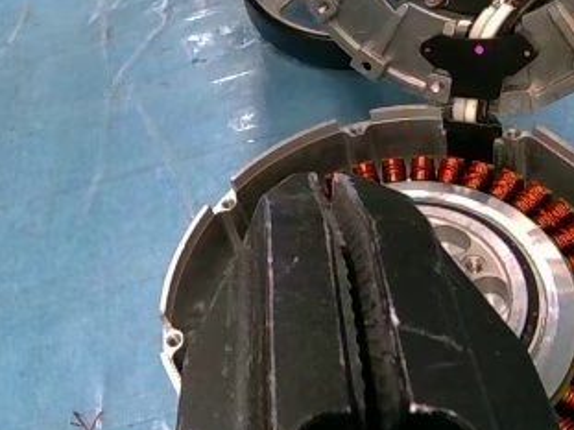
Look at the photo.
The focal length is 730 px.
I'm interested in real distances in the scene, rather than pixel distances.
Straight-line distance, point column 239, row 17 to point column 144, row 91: 4.8cm.
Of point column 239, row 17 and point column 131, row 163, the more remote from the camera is point column 239, row 17.
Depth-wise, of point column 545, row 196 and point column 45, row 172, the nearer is point column 545, row 196.
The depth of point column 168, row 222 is 21.2cm.
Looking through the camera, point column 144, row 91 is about 25.2cm away.
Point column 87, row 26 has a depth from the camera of 28.6cm.
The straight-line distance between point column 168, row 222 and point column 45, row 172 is 5.3cm.
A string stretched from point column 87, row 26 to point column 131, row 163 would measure 8.8cm.
